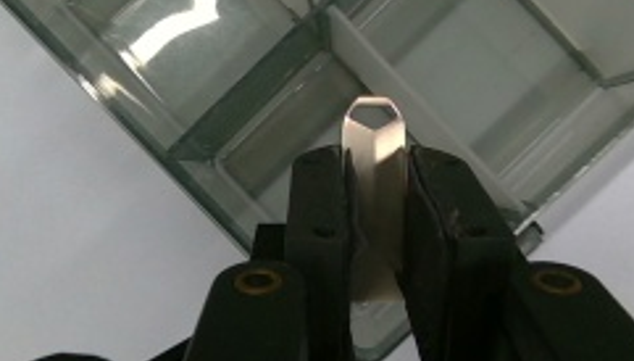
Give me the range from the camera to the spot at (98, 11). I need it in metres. It's 0.166 m away.
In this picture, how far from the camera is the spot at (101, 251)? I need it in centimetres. It's 16.7 cm away.
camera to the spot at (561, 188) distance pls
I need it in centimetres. Around 12.1 cm.
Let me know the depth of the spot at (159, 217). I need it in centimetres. Maybe 16.6 cm.
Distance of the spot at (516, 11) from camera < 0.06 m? nope
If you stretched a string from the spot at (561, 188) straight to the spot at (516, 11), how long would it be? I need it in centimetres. About 6.2 cm, straight-line.
